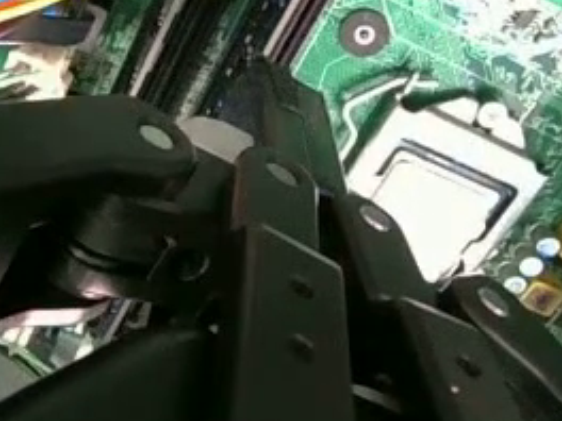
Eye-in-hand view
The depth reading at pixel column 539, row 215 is 9.1 inches.
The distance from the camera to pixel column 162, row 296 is 4.5 inches.
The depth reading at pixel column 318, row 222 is 5.0 inches.
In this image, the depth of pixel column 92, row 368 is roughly 3.1 inches.
